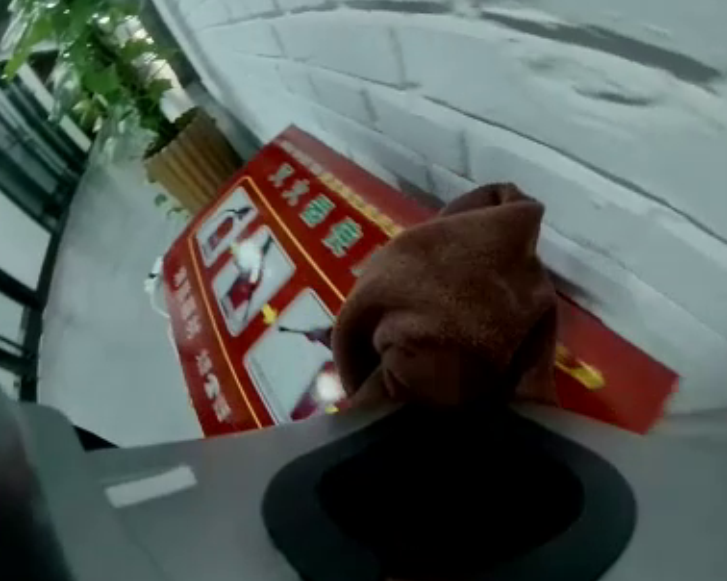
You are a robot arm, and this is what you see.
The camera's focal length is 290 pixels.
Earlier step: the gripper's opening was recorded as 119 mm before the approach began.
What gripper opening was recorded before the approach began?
The recorded gripper opening was 119 mm.
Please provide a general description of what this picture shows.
The picture shows a bunched brown cloth at the gripper in front of a red, illustrated box-like object with printed characters, with a potted green plant nearby and a pale brick wall behind.
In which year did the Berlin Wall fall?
The Berlin Wall fell in 1989.
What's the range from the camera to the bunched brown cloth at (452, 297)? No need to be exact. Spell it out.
nine centimetres
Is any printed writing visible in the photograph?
Yes, printed writing is visible in the photograph.
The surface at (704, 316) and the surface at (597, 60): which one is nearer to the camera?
the surface at (597, 60)
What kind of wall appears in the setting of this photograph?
The setting includes a white or pale grey brick wall.
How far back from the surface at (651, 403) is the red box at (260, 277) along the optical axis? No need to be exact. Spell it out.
twelve centimetres
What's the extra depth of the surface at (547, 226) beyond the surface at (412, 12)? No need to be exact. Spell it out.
four centimetres
